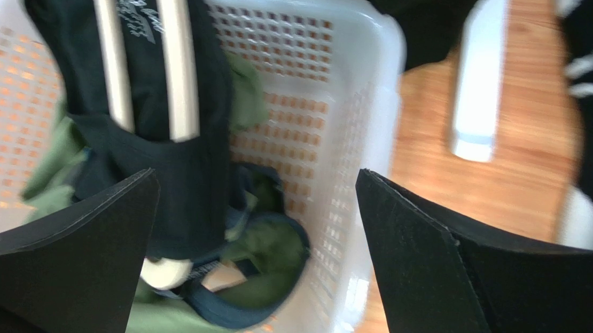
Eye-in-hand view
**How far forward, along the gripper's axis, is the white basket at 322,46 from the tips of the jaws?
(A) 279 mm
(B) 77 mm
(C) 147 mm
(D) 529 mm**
C

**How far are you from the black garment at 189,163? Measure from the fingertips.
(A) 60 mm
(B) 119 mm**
A

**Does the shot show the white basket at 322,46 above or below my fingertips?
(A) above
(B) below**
A

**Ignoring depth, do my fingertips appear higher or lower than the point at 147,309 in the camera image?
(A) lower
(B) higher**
B

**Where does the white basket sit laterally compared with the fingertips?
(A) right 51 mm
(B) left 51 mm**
A

